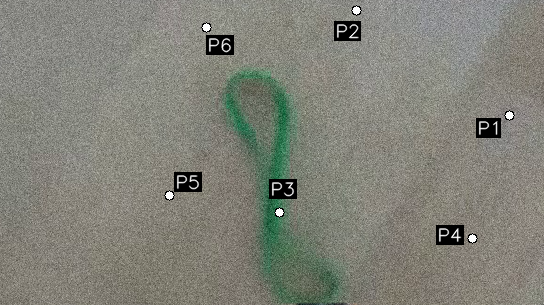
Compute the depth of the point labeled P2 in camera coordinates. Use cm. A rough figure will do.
20
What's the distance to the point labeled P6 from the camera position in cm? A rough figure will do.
19
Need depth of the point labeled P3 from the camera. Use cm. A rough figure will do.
19
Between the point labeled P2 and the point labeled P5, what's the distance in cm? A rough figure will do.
8
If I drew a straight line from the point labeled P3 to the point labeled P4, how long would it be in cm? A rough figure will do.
6
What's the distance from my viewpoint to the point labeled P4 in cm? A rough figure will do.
19
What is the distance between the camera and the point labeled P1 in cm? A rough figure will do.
20
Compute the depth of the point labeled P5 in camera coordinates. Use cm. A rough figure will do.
19
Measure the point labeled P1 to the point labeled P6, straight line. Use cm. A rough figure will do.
10
